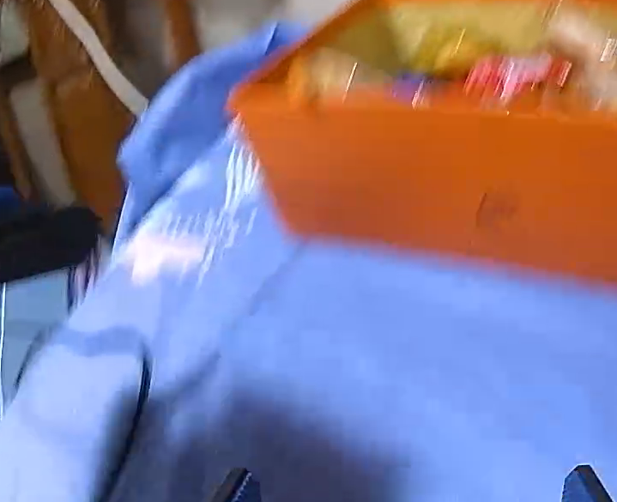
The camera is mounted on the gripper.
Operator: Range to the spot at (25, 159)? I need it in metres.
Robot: 0.927 m
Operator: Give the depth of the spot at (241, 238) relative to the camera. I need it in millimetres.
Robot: 410 mm
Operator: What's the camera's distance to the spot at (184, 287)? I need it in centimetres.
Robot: 38.9 cm
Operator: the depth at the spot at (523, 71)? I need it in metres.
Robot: 0.333 m
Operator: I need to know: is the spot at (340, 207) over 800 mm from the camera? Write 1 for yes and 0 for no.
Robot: 0
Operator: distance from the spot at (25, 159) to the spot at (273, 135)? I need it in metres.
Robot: 0.824 m
